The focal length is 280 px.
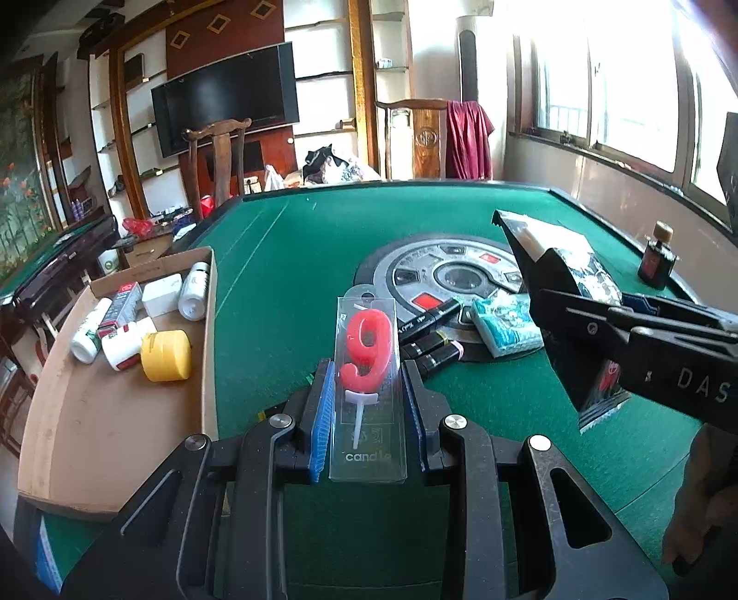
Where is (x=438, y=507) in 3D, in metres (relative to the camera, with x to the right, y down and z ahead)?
(0.040, 0.112, 0.122)

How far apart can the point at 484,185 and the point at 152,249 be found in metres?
2.48

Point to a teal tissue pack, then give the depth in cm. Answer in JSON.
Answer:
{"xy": [505, 321], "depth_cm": 20.9}

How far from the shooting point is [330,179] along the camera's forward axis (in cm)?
176.4

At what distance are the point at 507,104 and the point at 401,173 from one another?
1003 millimetres

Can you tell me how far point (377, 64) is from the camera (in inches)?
59.82

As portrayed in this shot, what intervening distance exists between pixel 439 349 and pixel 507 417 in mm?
71

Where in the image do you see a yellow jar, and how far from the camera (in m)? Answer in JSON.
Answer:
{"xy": [166, 356], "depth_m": 0.171}

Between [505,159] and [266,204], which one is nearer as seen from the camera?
[266,204]

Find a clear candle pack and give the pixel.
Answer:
(368, 397)

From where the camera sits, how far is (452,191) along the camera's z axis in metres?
0.58

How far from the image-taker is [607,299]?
104 mm

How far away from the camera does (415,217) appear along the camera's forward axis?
449 millimetres

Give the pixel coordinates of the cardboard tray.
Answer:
(116,429)

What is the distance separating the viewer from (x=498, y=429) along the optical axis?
15.8 cm

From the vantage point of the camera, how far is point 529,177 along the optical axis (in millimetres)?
1589

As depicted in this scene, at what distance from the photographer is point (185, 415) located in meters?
0.17

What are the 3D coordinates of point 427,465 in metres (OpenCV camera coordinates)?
(0.017, 0.045, 0.068)

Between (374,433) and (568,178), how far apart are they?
1864 mm

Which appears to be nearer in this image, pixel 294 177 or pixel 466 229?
pixel 466 229

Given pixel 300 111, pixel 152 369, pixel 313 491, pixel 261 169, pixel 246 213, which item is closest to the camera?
pixel 313 491
